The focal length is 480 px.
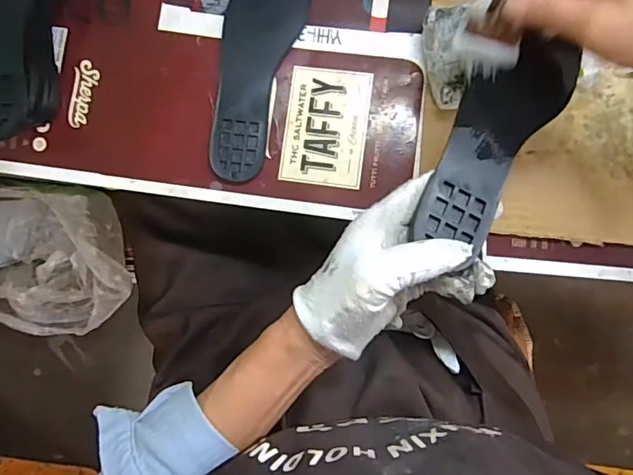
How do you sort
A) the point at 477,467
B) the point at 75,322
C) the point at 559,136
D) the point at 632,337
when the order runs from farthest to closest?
the point at 632,337, the point at 75,322, the point at 559,136, the point at 477,467

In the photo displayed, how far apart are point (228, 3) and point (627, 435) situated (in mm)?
1388

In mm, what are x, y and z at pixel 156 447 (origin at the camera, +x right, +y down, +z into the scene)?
(-102, 131, 321)

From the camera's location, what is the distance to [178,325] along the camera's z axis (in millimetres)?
531

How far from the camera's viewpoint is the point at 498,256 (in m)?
0.417

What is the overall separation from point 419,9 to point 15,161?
38.8cm

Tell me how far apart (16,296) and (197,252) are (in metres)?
0.665

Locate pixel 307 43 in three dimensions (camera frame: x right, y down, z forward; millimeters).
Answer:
(-8, -178, 420)

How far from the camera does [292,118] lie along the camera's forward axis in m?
0.423

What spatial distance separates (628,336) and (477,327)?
100.2cm

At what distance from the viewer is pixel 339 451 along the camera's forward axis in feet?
0.863

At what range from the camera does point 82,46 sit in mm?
425

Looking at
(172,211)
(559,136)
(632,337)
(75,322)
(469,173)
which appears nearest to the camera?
(469,173)

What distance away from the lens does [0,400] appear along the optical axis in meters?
1.367

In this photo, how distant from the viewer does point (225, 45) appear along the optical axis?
1.369 ft

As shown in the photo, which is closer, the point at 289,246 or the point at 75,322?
the point at 289,246

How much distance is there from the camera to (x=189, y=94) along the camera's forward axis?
419 millimetres

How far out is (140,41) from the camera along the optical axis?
422 millimetres

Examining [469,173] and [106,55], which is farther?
[106,55]

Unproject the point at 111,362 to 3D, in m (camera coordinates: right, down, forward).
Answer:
(-0.536, 0.316, 1.297)

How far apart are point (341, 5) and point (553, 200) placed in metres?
0.256

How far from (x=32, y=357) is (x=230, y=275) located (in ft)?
3.597

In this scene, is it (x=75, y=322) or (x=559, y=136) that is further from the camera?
(x=75, y=322)
